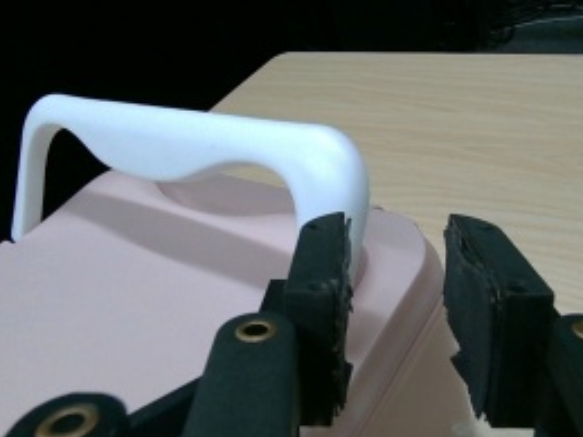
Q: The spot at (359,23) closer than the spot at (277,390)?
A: No
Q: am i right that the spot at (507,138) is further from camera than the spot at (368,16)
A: No
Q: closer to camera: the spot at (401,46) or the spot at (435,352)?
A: The spot at (435,352)
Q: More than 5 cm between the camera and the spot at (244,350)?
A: Yes
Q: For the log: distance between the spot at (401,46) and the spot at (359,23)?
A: 16.7 cm
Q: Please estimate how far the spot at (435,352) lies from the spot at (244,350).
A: 13.0 cm
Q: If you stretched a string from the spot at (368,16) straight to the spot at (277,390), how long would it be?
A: 175.2 cm
